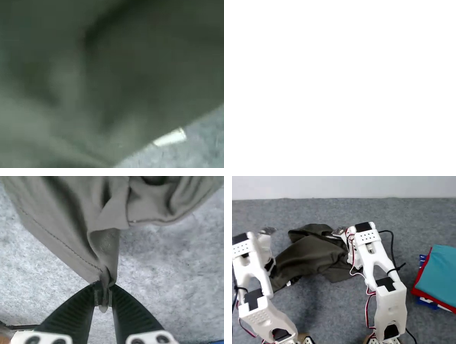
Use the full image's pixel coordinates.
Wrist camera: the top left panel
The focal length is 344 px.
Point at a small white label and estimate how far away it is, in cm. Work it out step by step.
Location: (169, 138)
Edges: (153, 141), (185, 134)
Size in the image = √((185 − 153)² + (141 − 134)²) = 33 px
True size ≈ 1.7 cm
Depth = focal length × true size / size in the image = 344 × 1.7 / 33 = 17.7 cm
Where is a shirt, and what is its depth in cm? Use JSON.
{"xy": [70, 67], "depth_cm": 15.1}
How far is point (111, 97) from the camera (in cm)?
15.8
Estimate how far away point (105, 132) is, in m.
0.164
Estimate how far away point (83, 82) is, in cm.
15.4
